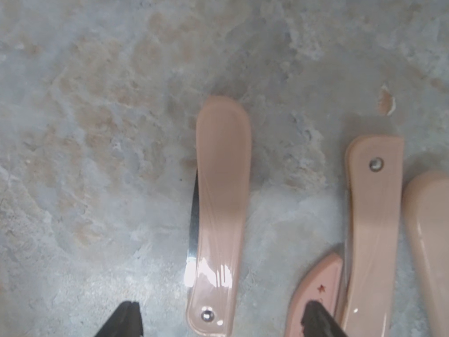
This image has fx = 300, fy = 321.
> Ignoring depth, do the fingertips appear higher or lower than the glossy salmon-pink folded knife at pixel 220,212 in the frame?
lower
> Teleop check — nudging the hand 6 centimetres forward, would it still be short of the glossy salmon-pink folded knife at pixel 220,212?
no
